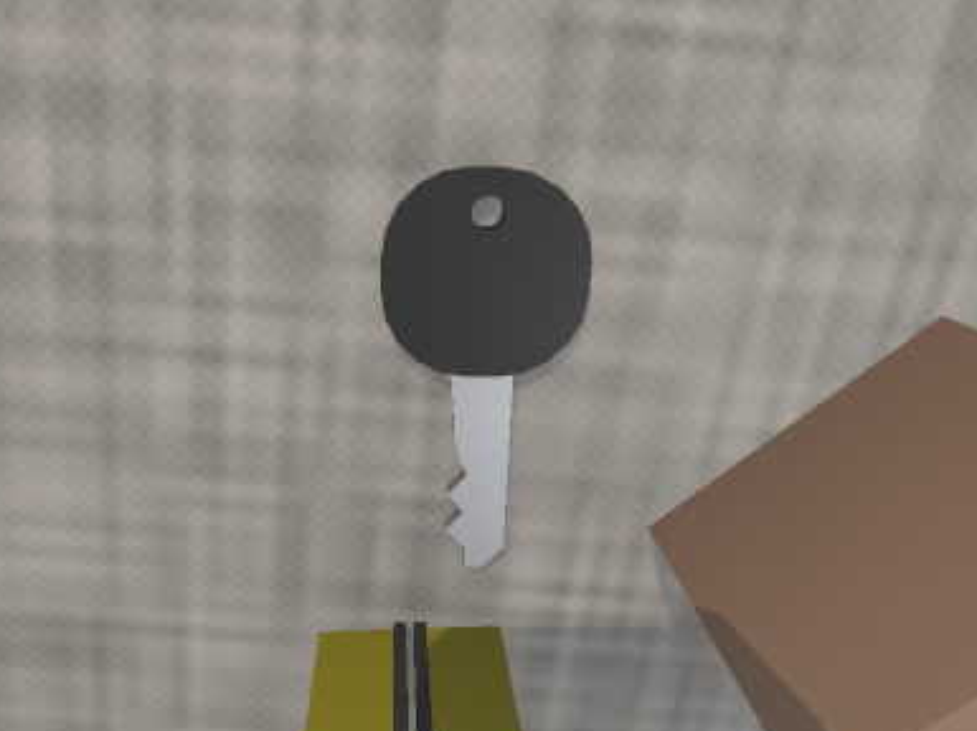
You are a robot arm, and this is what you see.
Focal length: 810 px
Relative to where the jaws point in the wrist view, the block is 0.029 m up.
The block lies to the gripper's right.
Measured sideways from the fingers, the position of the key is 0.009 m to the right.
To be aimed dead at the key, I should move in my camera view up.
